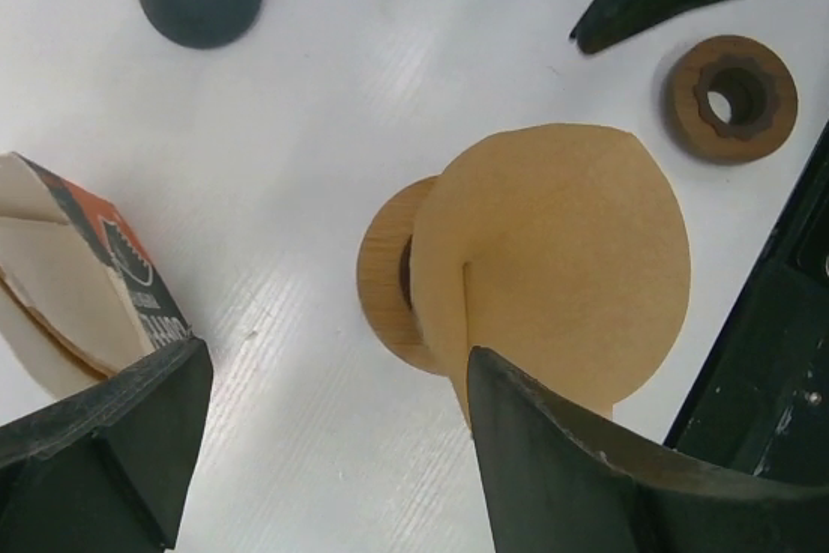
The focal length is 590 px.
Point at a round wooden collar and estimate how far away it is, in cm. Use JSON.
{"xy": [736, 68], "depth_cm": 44.0}
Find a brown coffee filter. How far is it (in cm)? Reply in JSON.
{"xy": [593, 271], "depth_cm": 22.2}
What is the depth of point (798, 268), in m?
0.454
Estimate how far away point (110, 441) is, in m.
0.090
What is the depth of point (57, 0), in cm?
42.7
